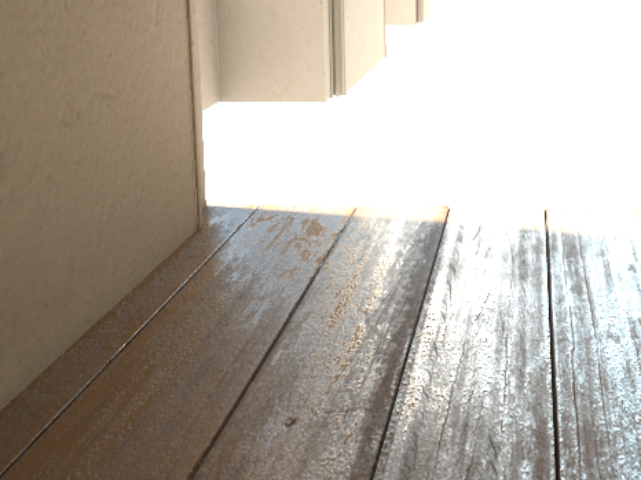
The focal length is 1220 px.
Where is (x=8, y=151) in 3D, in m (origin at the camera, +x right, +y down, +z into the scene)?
(-0.98, -0.28, 3.97)

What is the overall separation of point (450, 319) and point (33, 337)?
1.51 meters

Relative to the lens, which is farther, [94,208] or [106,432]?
[94,208]

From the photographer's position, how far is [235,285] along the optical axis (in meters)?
5.19

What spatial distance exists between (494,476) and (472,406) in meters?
0.50

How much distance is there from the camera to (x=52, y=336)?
14.3ft

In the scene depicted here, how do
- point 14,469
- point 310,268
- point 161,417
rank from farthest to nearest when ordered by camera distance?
point 310,268 → point 161,417 → point 14,469

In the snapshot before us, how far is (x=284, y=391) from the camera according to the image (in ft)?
13.2

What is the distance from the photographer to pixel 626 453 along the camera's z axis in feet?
11.3

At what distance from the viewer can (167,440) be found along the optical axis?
3.68 m

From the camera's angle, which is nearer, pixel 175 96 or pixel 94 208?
pixel 94 208

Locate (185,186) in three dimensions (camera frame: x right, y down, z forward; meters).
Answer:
(-0.64, -0.26, 5.92)

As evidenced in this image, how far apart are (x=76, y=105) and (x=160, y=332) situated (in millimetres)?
887

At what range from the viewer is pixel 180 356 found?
4373 millimetres

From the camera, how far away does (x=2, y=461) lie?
360 cm

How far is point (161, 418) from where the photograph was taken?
151 inches

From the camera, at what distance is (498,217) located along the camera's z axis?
20.3 feet

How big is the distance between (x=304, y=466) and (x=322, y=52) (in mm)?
7095

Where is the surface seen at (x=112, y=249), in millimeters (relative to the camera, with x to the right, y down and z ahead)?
(-814, 34, 4941)

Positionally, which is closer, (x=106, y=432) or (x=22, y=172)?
(x=106, y=432)

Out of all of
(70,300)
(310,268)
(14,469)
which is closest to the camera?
(14,469)

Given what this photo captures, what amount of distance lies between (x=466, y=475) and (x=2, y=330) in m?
1.56

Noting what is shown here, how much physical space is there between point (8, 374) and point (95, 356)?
43 cm
